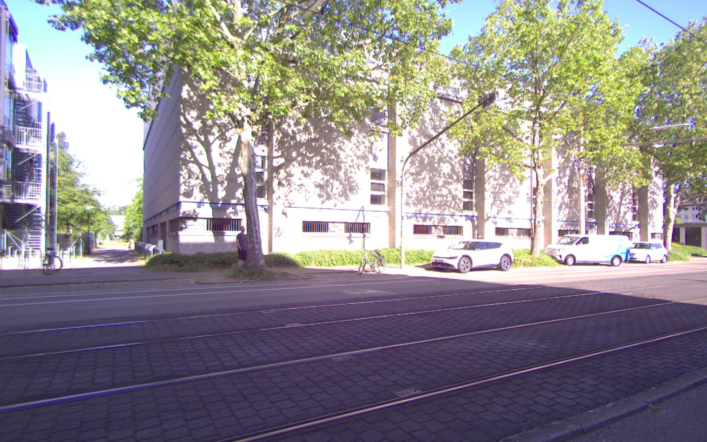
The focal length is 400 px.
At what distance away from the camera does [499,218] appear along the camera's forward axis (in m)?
29.7

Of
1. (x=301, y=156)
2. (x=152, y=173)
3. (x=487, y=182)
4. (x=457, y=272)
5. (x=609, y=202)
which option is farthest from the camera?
(x=609, y=202)

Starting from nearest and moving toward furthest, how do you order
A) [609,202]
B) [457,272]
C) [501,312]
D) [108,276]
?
[501,312]
[108,276]
[457,272]
[609,202]

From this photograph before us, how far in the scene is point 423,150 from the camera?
2595 centimetres

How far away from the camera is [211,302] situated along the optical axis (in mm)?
8741

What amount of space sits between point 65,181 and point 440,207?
129ft

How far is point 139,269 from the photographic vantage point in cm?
1614

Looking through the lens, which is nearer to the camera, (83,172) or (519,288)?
(519,288)

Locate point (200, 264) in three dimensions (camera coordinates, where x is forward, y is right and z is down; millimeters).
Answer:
(17064, -6482, 1793)

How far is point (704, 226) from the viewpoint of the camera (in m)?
50.9

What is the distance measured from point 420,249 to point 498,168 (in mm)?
10351

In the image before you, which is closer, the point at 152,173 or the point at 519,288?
the point at 519,288

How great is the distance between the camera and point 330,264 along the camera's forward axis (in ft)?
63.7

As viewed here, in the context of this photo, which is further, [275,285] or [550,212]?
[550,212]

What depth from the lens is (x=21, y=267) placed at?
53.8ft

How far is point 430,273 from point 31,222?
33.8 metres

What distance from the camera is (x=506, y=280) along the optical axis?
13049 mm

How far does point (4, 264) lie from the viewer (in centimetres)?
1758

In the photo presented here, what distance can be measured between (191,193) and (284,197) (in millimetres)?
4577

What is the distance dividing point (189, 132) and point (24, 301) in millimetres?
11200

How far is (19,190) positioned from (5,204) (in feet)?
12.6

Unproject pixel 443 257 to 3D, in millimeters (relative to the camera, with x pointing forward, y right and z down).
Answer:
(19186, 4289, 1678)

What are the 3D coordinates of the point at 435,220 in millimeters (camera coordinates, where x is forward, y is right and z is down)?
(26348, 5309, -35)
